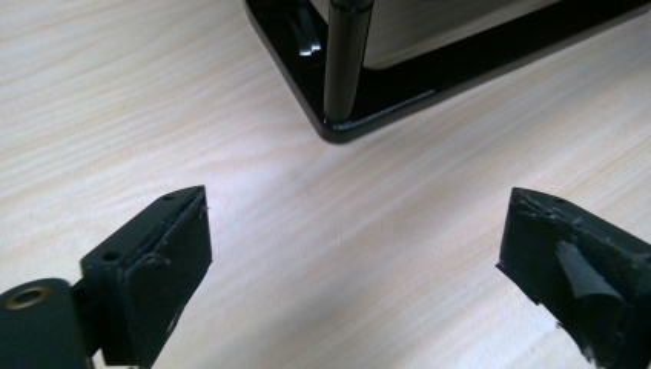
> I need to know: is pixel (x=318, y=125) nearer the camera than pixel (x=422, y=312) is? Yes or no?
no
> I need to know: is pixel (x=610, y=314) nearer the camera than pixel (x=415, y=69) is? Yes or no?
yes
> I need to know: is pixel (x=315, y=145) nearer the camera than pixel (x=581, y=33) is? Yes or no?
yes
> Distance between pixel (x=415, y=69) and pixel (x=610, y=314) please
16.5 centimeters
